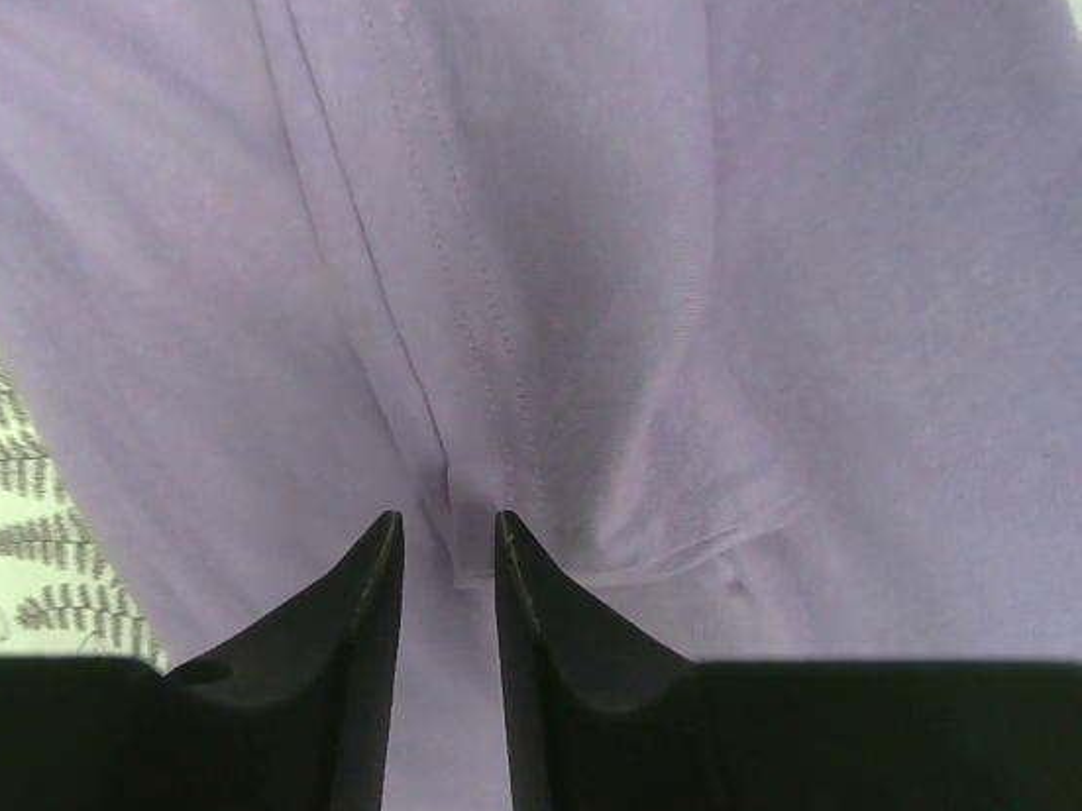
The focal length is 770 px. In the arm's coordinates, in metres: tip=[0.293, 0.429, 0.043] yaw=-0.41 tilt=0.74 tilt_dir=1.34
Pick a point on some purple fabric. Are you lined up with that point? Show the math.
Purple fabric: at (670, 254)
Going straight down, the gripper lands at: (459, 510)
Offset right in the image ≈ 0.041 m
Offset up in the image ≈ 0.053 m
Image right, in the arm's axes = (cos(yaw), sin(yaw)) = (cos(-0.41), sin(-0.41)) = (0.917, -0.399)
Image up, in the arm's axes = (-sin(yaw), cos(yaw)) = (0.399, 0.917)
Move = offset right × image right + offset up × image up = 0.041 × (0.917, -0.399) + 0.053 × (0.399, 0.917) = (0.059, 0.032) m
New position = tip + move = (0.293, 0.429) + (0.059, 0.032) = (0.352, 0.461) m
Length of the move = √(0.059² + 0.032²) = 0.067 m
Lined up (within 0.02 m)? 0.067 ≥ 0.02, so no
